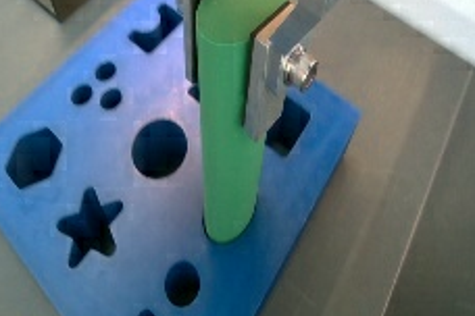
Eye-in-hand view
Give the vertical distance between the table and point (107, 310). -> 5.0 centimeters.
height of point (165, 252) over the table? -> 4.9 centimeters.
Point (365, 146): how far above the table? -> 0.0 centimeters.
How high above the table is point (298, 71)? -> 17.6 centimeters.
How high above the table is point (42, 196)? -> 5.0 centimeters.
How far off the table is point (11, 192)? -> 5.0 centimeters.
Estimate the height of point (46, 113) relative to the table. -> 4.9 centimeters.
